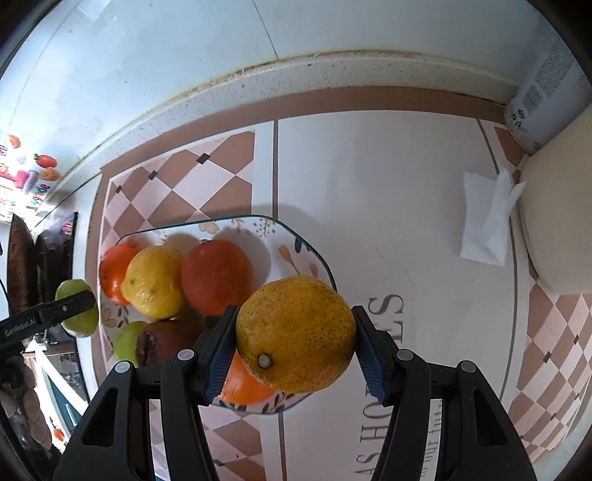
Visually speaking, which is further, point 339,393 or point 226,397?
point 339,393

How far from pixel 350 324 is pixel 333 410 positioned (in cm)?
13.0

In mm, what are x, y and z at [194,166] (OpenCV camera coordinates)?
(-113, -96, 227)

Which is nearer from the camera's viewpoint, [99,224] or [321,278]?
[321,278]

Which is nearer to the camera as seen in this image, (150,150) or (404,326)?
(404,326)

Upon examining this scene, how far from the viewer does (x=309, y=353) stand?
80 millimetres

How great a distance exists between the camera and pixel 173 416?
4.3 cm

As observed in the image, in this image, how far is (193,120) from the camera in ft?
0.771

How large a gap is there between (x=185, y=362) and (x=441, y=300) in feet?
0.600

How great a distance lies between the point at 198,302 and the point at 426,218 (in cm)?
18.9

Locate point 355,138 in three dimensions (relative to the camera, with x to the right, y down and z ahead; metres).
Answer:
(0.057, -0.106, 0.190)

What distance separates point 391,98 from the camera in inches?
7.30

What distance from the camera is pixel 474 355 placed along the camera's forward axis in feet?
0.463

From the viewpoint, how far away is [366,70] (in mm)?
170

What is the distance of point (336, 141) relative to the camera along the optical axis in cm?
19.4

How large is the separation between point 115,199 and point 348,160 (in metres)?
0.326

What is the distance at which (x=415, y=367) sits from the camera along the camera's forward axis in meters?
0.062

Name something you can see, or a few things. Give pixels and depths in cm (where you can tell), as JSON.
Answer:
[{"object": "lemon", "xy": [154, 283], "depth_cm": 14.5}, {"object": "apple", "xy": [81, 318]}, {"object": "folded tissue", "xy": [488, 218], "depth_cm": 13.7}, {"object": "cream container", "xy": [555, 229]}, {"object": "dark brown fruit", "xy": [167, 340], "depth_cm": 14.1}, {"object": "white printed mat", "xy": [389, 207], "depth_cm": 17.6}]
